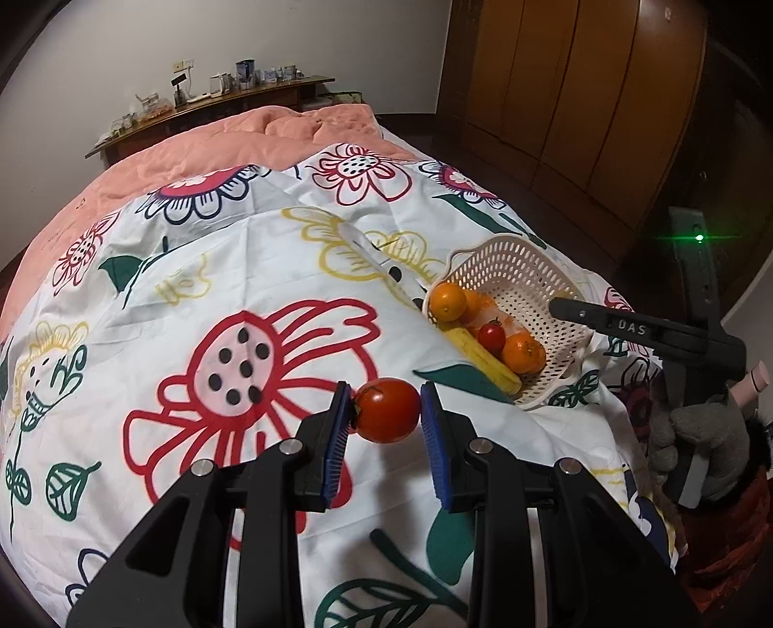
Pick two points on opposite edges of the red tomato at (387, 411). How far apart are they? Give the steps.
True size ≈ 2.8 cm
Endpoints: (386, 377), (389, 443)
Size in pixels = sqrt((389 - 386)^2 + (443 - 377)^2) = 66 px
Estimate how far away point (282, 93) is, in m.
1.667
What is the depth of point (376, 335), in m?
0.202
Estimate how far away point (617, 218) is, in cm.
120.8
